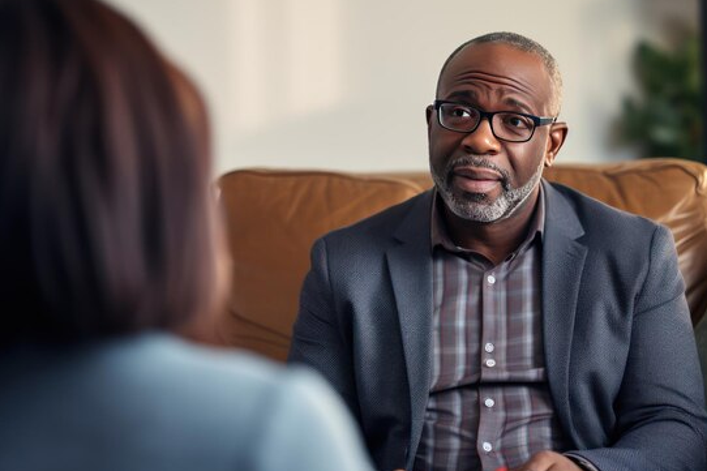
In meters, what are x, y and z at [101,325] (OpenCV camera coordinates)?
(-0.15, 0.05, 0.68)

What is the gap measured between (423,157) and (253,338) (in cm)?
185

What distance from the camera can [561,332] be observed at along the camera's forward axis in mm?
1946

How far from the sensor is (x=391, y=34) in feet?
13.3

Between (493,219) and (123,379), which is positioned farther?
(493,219)

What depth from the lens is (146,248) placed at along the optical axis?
0.69m

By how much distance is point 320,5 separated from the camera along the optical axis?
3.93 metres

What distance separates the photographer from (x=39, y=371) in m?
0.69

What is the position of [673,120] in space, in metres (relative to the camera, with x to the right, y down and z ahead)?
(1.25, -0.45, 4.47)

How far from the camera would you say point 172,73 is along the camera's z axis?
72 cm

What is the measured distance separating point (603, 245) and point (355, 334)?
0.47 meters

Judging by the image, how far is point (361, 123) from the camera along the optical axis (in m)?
4.06

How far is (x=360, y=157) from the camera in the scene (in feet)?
13.3

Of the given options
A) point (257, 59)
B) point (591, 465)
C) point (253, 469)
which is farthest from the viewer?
point (257, 59)

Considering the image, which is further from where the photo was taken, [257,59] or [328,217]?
[257,59]

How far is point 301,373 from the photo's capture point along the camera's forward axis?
27.5 inches

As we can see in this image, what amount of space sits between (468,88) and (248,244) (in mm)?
621

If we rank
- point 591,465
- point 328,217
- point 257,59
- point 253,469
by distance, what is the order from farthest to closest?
point 257,59
point 328,217
point 591,465
point 253,469

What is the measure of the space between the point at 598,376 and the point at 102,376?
1381mm

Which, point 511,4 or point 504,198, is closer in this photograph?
point 504,198

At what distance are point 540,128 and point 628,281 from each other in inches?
12.3

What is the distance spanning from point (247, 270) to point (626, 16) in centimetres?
266

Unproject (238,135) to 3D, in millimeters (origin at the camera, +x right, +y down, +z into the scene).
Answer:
(-391, -341, 3879)
